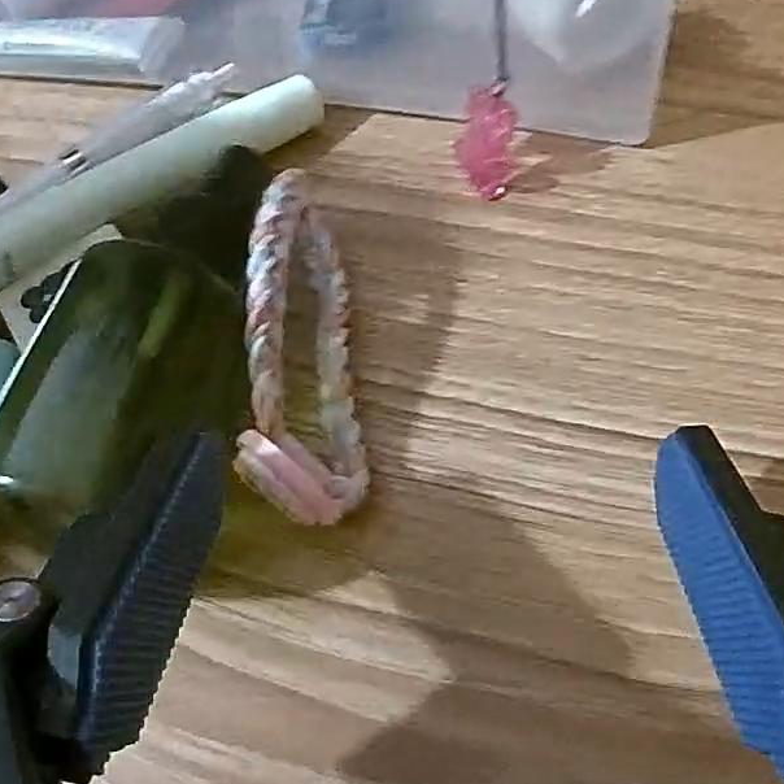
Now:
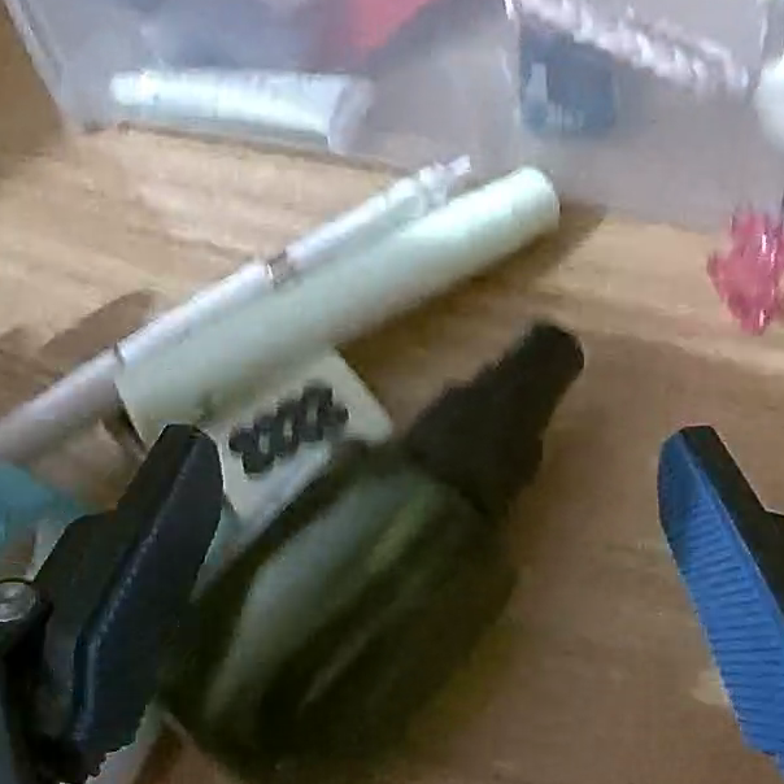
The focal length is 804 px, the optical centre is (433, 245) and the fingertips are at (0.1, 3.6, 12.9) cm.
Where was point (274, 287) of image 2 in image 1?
[68, 177]
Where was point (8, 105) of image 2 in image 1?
out of view
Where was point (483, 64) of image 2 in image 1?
[279, 0]
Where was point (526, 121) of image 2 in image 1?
[307, 42]
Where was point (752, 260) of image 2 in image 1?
[484, 134]
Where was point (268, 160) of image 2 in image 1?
[94, 93]
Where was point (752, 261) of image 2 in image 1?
[484, 135]
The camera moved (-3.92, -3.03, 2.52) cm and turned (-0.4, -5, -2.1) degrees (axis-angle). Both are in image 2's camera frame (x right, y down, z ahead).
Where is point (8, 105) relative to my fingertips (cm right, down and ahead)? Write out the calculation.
Match in image 1: out of view, so can't triangulate
Estimated depth ≈ 26.9 cm
Right of the camera ≈ -16.0 cm
Down from the camera ≈ -5.3 cm
From the fingertips = (right, down, depth) - fingertips = (-16.0, -5.3, 26.9) - (0.1, 3.6, 12.9) = (-16.1, -8.9, 14.0) cm
If I closed now, would that point be between the fingertips? no
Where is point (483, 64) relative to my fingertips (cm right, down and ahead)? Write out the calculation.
Match in image 1: (279, 0)
Lens distortion: too large to triangulate
Estimated depth ≈ 17.5 cm
Right of the camera = (x - centre x) · depth / focal length = (483 - 433) · 17.5 / 804 = 1.1 cm
Down from the camera = (y - centre y) · depth / focal length = (64 - 245) · 17.5 / 804 = -3.9 cm
From the fingertips = (right, down, depth) - fingertips = (1.1, -3.9, 17.5) - (0.1, 3.6, 12.9) = (1.0, -7.5, 4.6) cm
If I closed now, would that point be between the fingertips? no
